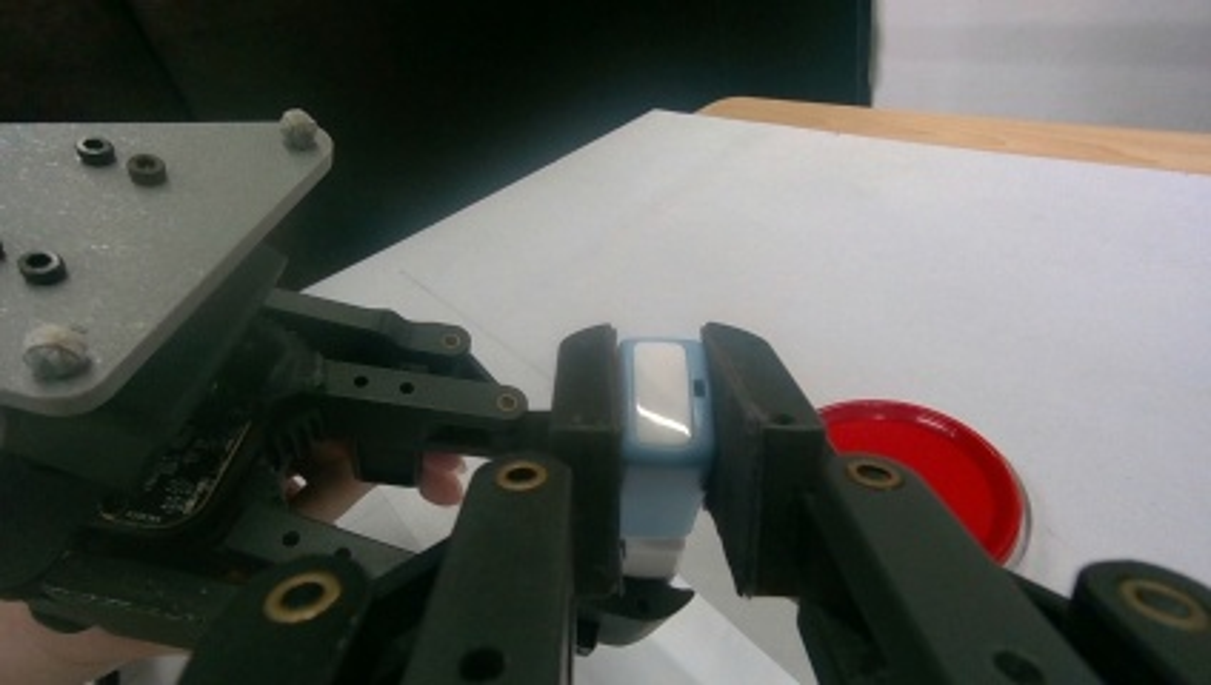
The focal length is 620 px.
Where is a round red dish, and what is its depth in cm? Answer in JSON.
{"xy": [901, 432], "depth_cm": 21.1}
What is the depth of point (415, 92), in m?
0.821
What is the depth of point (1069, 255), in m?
0.282
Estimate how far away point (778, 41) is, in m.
1.076
